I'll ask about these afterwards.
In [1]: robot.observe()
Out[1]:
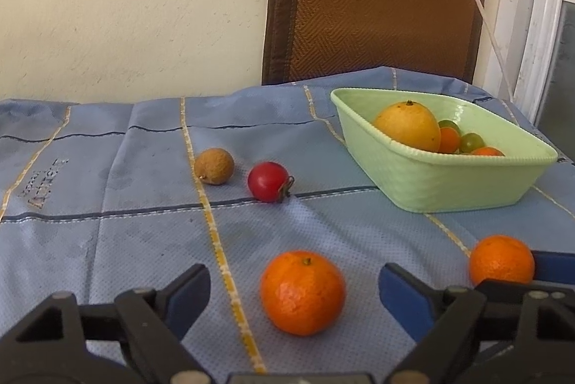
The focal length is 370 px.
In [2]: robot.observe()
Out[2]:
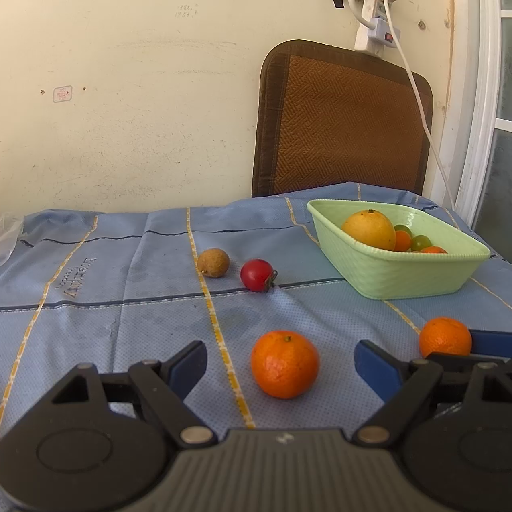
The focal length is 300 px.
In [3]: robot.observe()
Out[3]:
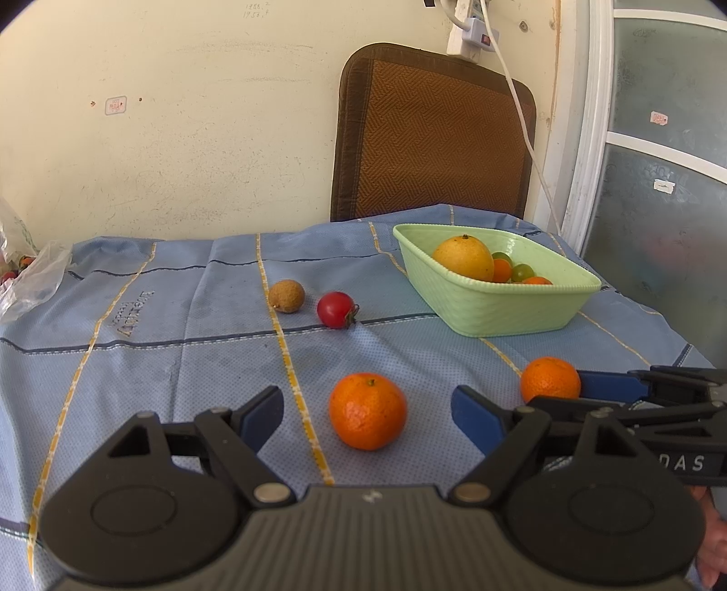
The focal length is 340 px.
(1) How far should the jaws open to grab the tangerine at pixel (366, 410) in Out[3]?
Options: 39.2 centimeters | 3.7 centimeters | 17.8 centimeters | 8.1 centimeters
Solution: 3.7 centimeters
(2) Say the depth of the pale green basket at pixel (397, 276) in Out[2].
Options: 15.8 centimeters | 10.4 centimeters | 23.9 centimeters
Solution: 23.9 centimeters
